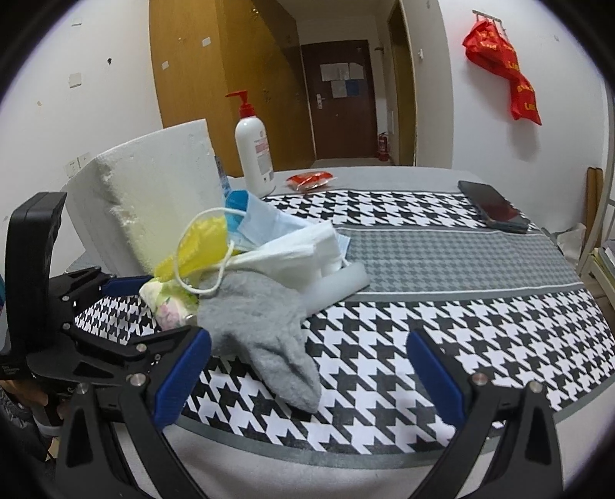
Quick one: depth of pixel x=317, y=275 (inches)? -> Roughly 7.1 inches.
Quick one: depth of pixel x=414, y=141 (inches)? -> Roughly 87.8 inches.
Quick one: depth of pixel x=341, y=421 (inches)? -> Roughly 4.3 inches.
